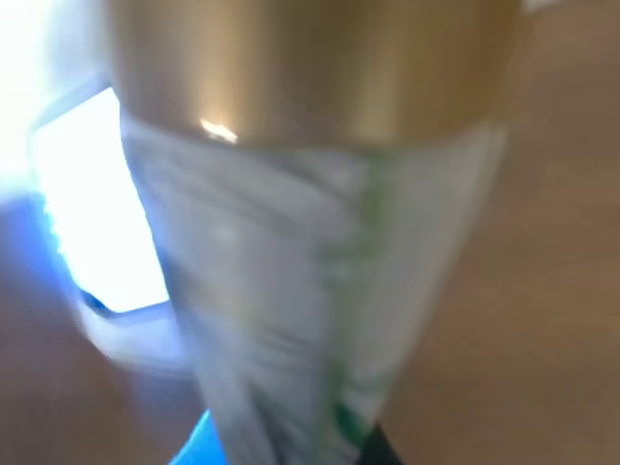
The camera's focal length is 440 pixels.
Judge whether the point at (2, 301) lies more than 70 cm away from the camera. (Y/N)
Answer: N
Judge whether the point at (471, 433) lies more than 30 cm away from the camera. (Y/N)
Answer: N
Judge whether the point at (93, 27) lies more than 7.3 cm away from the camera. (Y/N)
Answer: Y
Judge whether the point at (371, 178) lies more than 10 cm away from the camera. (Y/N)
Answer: Y
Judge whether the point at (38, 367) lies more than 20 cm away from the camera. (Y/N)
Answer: Y
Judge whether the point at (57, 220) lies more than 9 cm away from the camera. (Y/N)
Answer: Y
